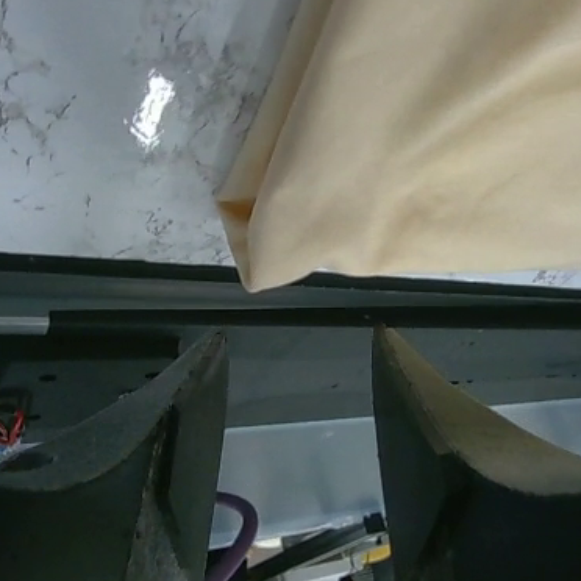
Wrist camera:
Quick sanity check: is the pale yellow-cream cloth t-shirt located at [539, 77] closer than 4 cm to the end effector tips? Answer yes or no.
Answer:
no
